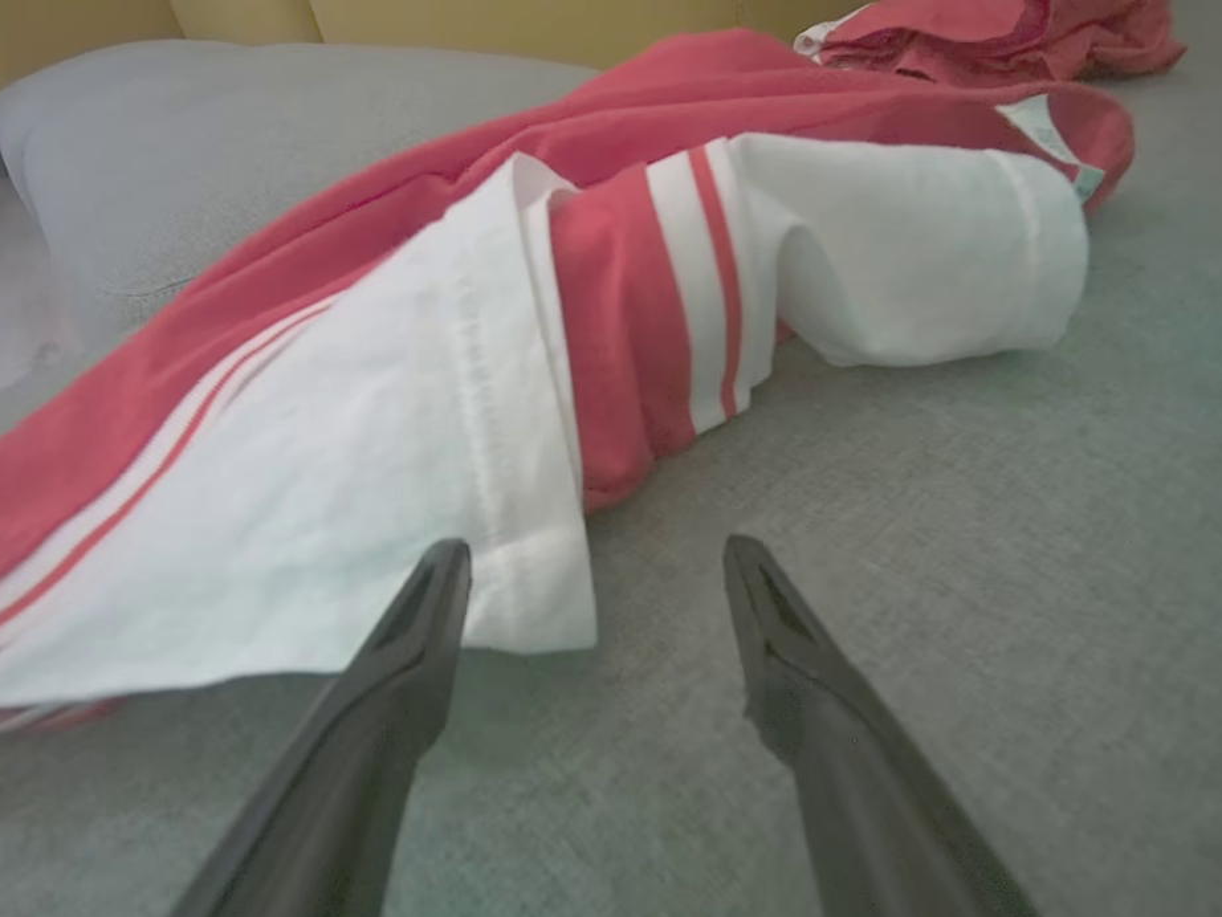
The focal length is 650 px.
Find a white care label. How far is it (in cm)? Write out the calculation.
Pixel: (1033, 117)
Edges: (1021, 101), (1097, 186)
Apparent size = √((1097 − 1021)² + (186 − 101)²) = 114 px
Physical size ≈ 3.5 cm
Distance from the camera = focal length × physical size / apparent size = 650 × 3.5 / 114 = 20.0 cm
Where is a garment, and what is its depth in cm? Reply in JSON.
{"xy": [166, 545], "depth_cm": 11.4}
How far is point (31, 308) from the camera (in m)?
1.365
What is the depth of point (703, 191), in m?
0.122
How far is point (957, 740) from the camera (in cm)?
11.2
